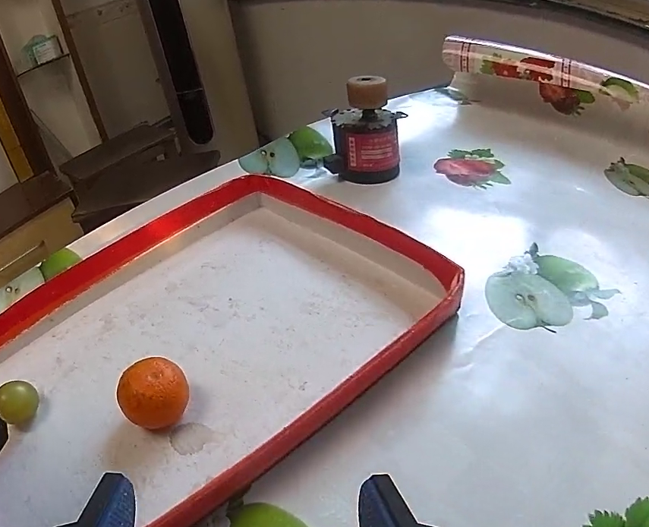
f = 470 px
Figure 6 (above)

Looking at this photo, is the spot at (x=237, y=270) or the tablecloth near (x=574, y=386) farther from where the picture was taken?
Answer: spot at (x=237, y=270)
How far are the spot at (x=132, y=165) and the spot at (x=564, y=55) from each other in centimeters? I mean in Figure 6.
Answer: 134.5
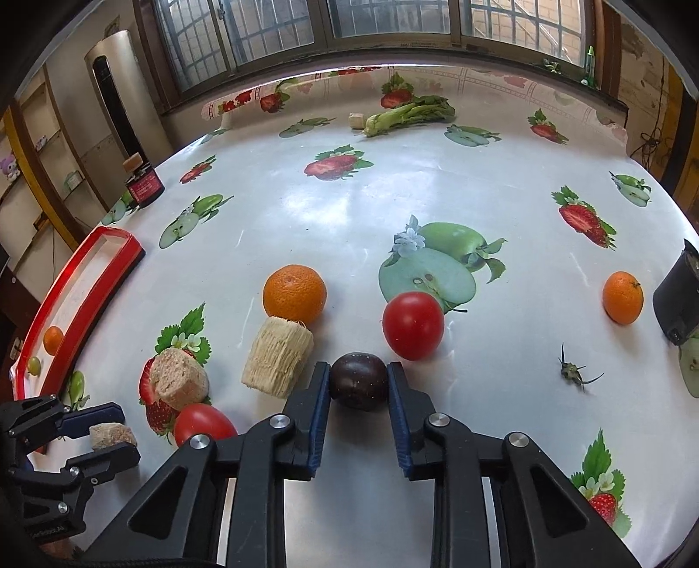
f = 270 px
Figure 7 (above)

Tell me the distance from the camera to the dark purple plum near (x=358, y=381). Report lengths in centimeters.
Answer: 10.9
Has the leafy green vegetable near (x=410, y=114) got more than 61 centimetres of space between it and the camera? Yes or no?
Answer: No.
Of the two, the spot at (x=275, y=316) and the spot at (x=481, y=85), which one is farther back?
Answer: spot at (x=481, y=85)
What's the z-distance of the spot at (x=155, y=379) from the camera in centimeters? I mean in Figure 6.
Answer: 20.8
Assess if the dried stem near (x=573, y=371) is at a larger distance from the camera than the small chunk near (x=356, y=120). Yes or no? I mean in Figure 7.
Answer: No.
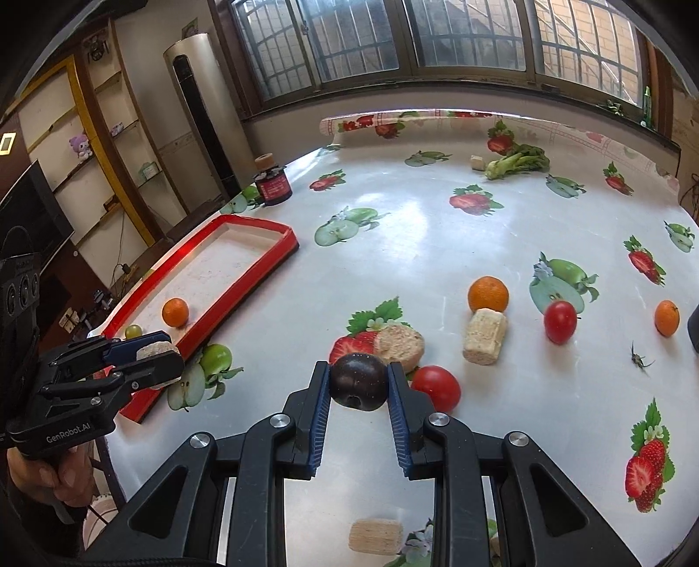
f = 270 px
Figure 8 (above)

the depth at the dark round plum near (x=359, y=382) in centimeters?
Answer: 10.9
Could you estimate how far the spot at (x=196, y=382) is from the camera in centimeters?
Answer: 22.5
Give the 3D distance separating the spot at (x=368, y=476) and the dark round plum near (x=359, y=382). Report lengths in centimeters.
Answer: 8.8
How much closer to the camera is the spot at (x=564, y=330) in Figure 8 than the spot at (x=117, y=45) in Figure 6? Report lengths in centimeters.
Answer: 171.1
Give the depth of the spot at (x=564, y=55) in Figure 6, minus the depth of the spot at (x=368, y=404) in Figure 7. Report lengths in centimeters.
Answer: 100.9
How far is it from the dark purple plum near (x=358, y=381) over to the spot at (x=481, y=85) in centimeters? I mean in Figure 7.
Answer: 49.7
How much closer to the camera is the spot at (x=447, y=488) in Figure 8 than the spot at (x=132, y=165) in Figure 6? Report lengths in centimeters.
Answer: 132.8
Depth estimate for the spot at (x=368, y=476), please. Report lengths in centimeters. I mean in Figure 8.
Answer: 14.8
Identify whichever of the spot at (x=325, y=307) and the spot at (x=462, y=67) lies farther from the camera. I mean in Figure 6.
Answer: spot at (x=462, y=67)
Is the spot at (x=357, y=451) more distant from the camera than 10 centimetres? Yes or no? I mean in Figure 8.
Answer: Yes.
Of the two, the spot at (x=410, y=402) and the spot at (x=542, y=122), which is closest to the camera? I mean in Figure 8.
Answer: spot at (x=410, y=402)
